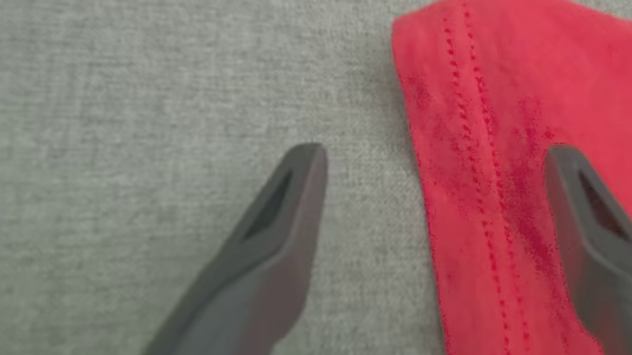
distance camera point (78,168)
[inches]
5
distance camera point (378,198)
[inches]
5
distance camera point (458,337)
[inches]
5
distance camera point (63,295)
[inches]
5
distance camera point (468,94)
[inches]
5
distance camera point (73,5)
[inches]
6
